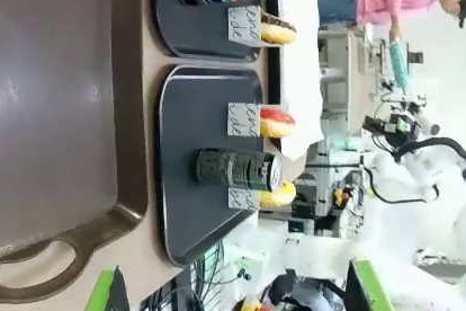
Query: Is the paper at column 243, row 115 over 3 centimetres across?
A) No B) Yes
Result: B
Query: Hey, the place where the glossy brown tray at column 2, row 150 is: how would the paper at column 243, row 115 have to move to get there, in the camera's left/right, up/down and forward/back?
A) right 20.2 centimetres / down 4.9 centimetres / back 35.5 centimetres B) left 20.2 centimetres / down 4.9 centimetres / back 35.5 centimetres C) left 20.2 centimetres / up 4.9 centimetres / back 35.5 centimetres D) right 20.2 centimetres / up 4.9 centimetres / back 35.5 centimetres
Result: B
